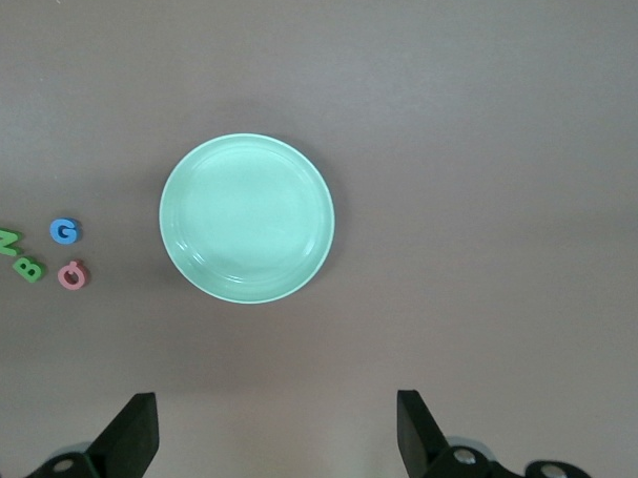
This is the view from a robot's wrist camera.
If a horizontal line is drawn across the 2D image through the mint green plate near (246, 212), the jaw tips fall below it.
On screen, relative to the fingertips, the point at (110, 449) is lower.
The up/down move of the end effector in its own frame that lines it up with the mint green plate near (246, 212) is 6.7 cm up.
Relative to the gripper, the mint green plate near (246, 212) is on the left.
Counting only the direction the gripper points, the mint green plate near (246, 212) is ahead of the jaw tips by 33.0 cm.
